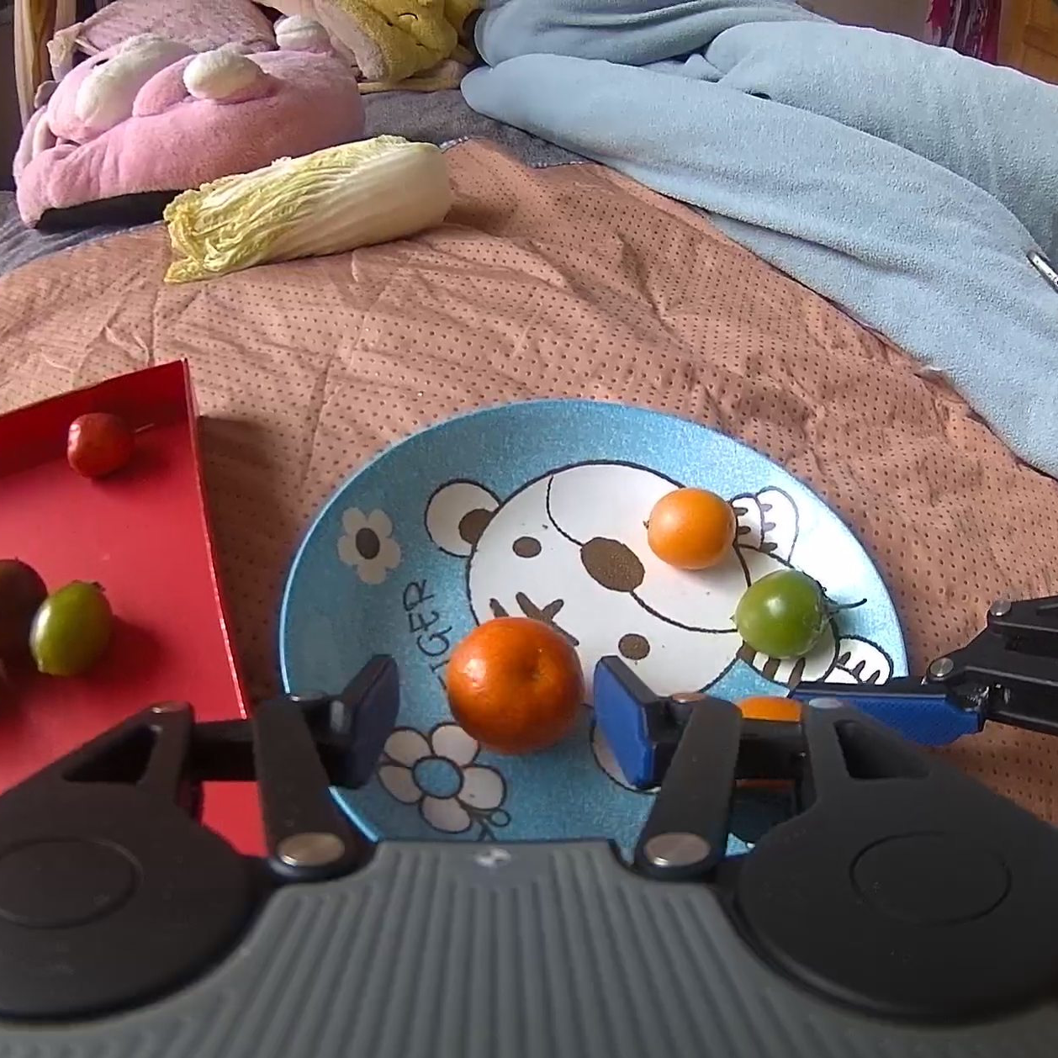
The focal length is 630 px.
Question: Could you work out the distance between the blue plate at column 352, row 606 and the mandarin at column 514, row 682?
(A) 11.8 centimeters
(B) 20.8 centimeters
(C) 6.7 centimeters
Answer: C

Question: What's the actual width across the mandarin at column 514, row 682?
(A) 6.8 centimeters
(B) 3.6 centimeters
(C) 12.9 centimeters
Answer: B

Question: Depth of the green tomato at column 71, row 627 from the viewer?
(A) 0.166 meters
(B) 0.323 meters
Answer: A

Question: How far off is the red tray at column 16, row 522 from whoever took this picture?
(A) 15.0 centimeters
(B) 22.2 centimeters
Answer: B

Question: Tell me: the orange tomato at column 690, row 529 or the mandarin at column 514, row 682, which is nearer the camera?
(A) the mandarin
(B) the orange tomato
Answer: A

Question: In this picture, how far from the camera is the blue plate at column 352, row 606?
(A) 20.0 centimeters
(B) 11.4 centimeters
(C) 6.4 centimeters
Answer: A

